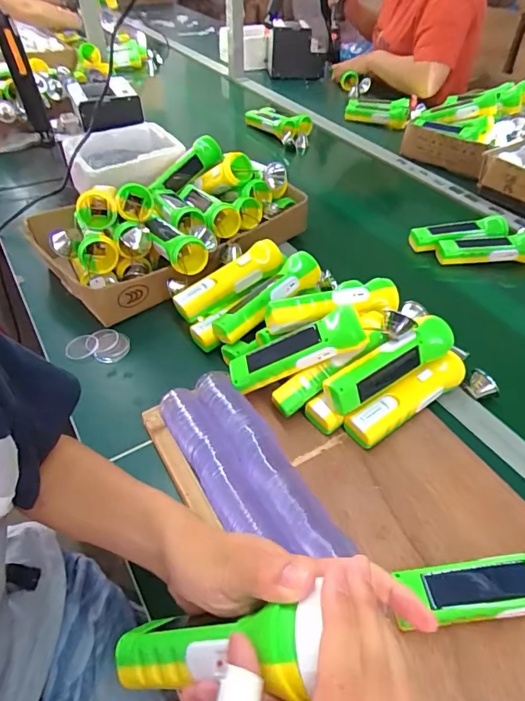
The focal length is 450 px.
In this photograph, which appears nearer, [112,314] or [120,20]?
[112,314]

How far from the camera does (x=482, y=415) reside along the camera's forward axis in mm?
539

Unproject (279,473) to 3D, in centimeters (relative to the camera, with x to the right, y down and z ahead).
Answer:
(1.7, 12.2, 44.4)

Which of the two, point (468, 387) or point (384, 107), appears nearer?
point (468, 387)

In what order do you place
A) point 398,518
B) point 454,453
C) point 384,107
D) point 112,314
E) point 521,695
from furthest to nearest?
point 384,107 > point 112,314 > point 454,453 > point 398,518 > point 521,695

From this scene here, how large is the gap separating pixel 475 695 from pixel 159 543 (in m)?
0.280

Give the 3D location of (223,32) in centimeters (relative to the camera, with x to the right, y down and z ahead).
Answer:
(-12.2, -98.8, 139.7)

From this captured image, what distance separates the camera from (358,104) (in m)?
1.197

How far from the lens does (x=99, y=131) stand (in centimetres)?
90.1

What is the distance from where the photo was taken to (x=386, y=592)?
0.840 feet

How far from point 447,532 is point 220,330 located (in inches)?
13.13

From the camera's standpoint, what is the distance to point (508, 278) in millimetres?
809

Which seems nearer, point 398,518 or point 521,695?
point 521,695

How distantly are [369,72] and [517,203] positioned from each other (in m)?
0.750

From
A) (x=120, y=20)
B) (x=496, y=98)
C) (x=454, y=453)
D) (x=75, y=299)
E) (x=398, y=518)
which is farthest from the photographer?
(x=120, y=20)

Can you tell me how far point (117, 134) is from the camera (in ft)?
2.899

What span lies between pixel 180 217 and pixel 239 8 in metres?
1.111

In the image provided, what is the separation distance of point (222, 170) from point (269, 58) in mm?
923

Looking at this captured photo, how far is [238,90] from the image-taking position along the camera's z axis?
1.412 metres

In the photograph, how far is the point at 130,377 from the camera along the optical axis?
1.937 ft

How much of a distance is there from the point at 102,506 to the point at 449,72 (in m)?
1.403

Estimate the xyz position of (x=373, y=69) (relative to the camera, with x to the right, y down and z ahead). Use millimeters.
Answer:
(336, -848, 1359)

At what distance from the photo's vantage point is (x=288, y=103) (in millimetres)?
1301
